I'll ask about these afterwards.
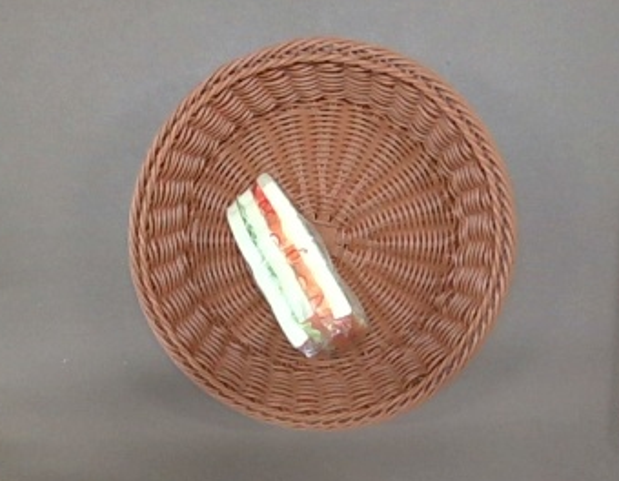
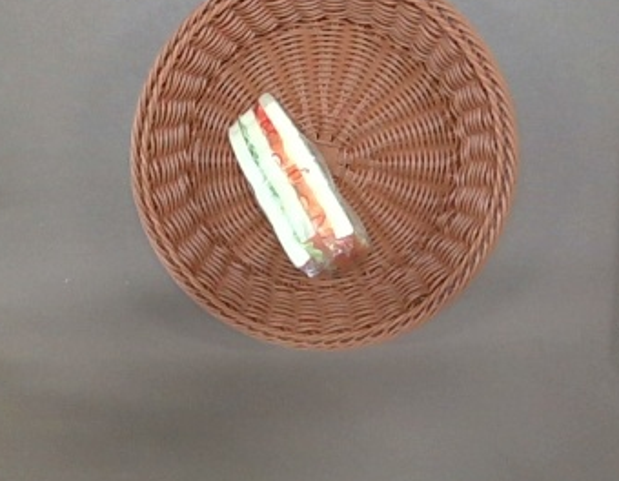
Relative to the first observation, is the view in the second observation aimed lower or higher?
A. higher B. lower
B

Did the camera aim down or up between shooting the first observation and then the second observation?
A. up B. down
B

